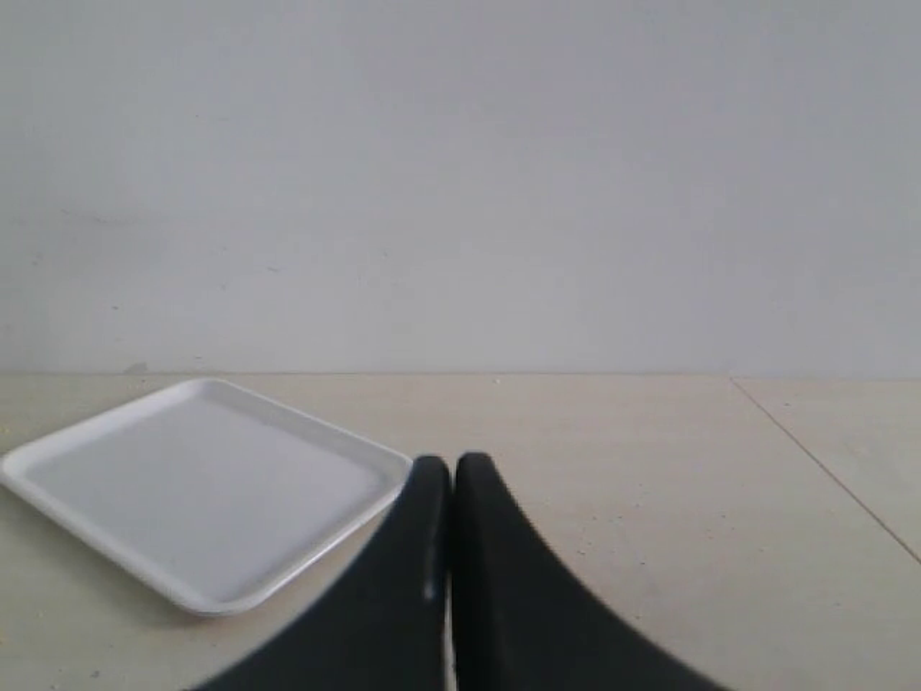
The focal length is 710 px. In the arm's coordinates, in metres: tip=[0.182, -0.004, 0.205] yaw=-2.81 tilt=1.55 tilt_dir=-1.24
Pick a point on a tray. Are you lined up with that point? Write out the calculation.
Tray: at (203, 491)
Going straight down, the gripper lands: below the image
Gap right in the image ≈ -0.168 m
Gap up in the image ≈ 0.326 m
Image right, in the arm's axes = (cos(yaw), sin(yaw)) = (cos(-2.81), sin(-2.81)) = (-0.946, -0.326)
Image up, in the arm's axes = (-sin(yaw), cos(yaw)) = (0.326, -0.946)
Move = gap right * image right + gap up * image up = -0.168 * (-0.946, -0.326) + 0.326 * (0.326, -0.946) = (0.265, -0.254) m
Goal = tip + move = (0.182, -0.004) + (0.265, -0.254) = (0.447, -0.258) m
Length of the move = sqrt(0.265^2 + (-0.254)^2) = 0.367 m
Lined up (within 0.02 m)? 0.367 >= 0.02, so no
